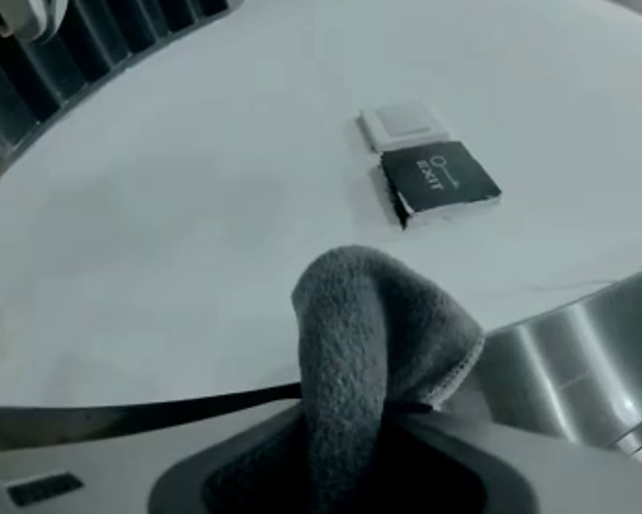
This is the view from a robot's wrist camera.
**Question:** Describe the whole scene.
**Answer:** A gripper holds a bunched grey cloth over a smooth white surface. Beyond it are a white square switch-like item and a dark square panel with light markings. A shiny metal object is at the right, and a dark ribbed object is in the top left corner.

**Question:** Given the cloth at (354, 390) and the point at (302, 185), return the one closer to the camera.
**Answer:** cloth at (354, 390)

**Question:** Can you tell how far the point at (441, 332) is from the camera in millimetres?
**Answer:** 101

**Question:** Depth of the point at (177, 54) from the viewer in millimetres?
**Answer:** 822

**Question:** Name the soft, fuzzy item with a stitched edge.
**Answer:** It is a piece of grey cloth.

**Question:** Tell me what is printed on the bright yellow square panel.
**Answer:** The panel is dark, not yellow; it reads EXIT.

